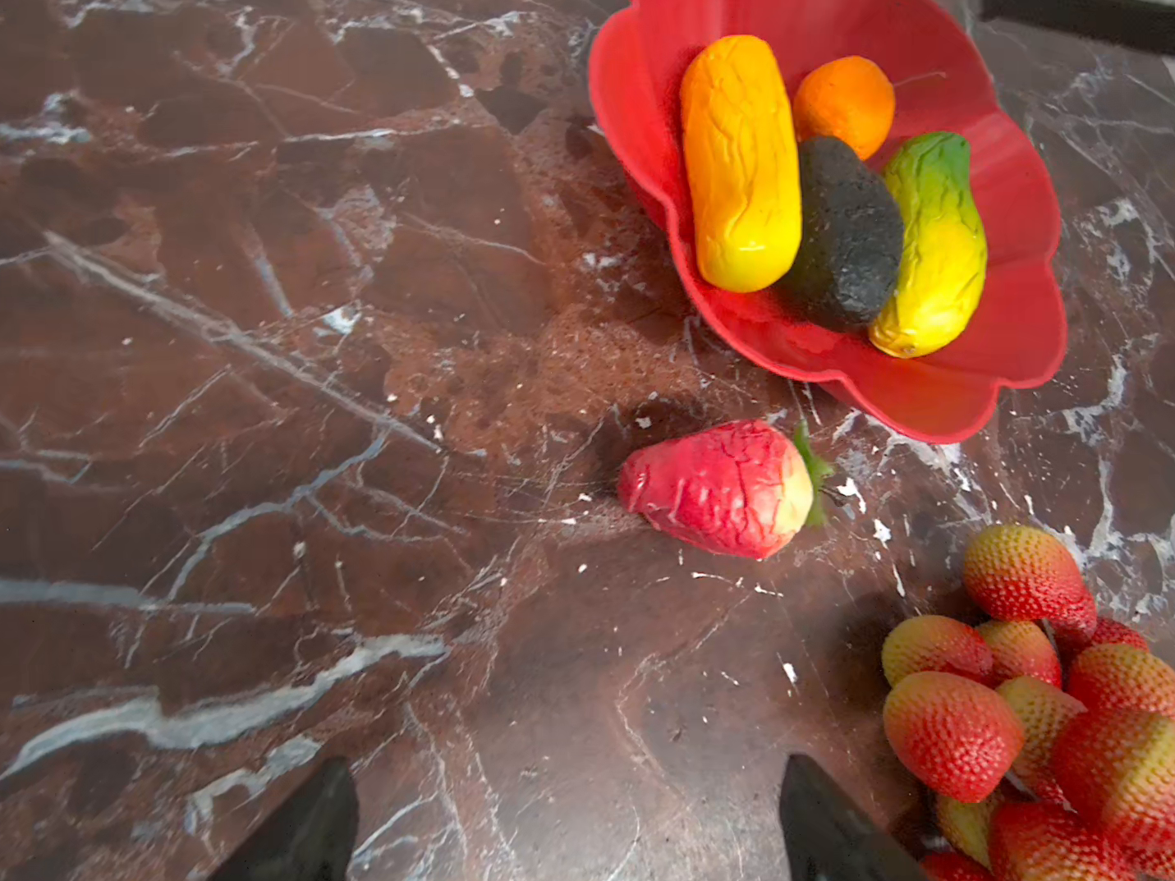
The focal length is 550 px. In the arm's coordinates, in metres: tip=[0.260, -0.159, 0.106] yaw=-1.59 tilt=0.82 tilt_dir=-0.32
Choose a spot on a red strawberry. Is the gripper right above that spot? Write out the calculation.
Red strawberry: pixel (1137, 777)
Spot straight below the gripper: (469, 728)
Offset right in the image ~ 0.176 m
Offset up in the image ~ -0.011 m
Image right, in the arm's axes = (cos(yaw), sin(yaw)) = (cos(-1.59), sin(-1.59)) = (-0.019, -1.000)
Image up, in the arm's axes = (-sin(yaw), cos(yaw)) = (1.000, -0.019)
Move = offset right * image right + offset up * image up = 0.176 * (-0.019, -1.000) + (-0.011) * (1.000, -0.019) = (-0.014, -0.176) m
Target = tip + move = (0.260, -0.159) + (-0.014, -0.176) = (0.246, -0.335) m
Length of the move = sqrt((-0.014)**2 + (-0.176)**2) = 0.177 m
Lined up (within 0.02 m)? 0.177 >= 0.02, so no
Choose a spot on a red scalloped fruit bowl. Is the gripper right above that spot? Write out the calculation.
Red scalloped fruit bowl: pixel (819, 20)
Spot straight below the gripper: (469, 728)
Offset right in the image ~ 0.163 m
Offset up in the image ~ 0.321 m
Image right, in the arm's axes = (cos(yaw), sin(yaw)) = (cos(-1.59), sin(-1.59)) = (-0.019, -1.000)
Image up, in the arm's axes = (-sin(yaw), cos(yaw)) = (1.000, -0.019)
Move = offset right * image right + offset up * image up = 0.163 * (-0.019, -1.000) + 0.321 * (1.000, -0.019) = (0.318, -0.169) m
Target = tip + move = (0.260, -0.159) + (0.318, -0.169) = (0.578, -0.328) m
Length of the move = sqrt(0.318**2 + (-0.169)**2) = 0.360 m
Lined up (within 0.02 m)? 0.360 >= 0.02, so no
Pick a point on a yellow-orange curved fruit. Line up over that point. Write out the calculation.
Yellow-orange curved fruit: pixel (743, 164)
Spot straight below the gripper: (469, 728)
Offset right in the image ~ 0.100 m
Offset up in the image ~ 0.209 m
Image right, in the arm's axes = (cos(yaw), sin(yaw)) = (cos(-1.59), sin(-1.59)) = (-0.019, -1.000)
Image up, in the arm's axes = (-sin(yaw), cos(yaw)) = (1.000, -0.019)
Move = offset right * image right + offset up * image up = 0.100 * (-0.019, -1.000) + 0.209 * (1.000, -0.019) = (0.207, -0.104) m
Target = tip + move = (0.260, -0.159) + (0.207, -0.104) = (0.467, -0.263) m
Length of the move = sqrt(0.207**2 + (-0.104)**2) = 0.232 m
Lined up to begin with (within 0.02 m)? 0.232 >= 0.02, so no
